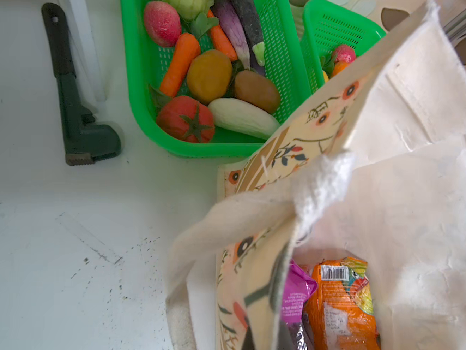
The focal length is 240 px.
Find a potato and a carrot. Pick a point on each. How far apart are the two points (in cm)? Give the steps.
Potato: pixel (255, 90), depth ≈ 39.2 cm
Carrot: pixel (187, 47), depth ≈ 37.1 cm
Offset in the image plane ≈ 11.9 cm
Depth offset = 39.2 - 37.1 = 2.1 cm
Straight-line distance = √(offset in the image plane² + depth offset²) = √(11.9² + 2.1²) = 12.1 cm
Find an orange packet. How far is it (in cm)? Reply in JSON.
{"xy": [340, 311], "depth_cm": 27.7}
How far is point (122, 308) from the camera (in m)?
0.29
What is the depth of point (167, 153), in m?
0.36
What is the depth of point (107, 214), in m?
0.31
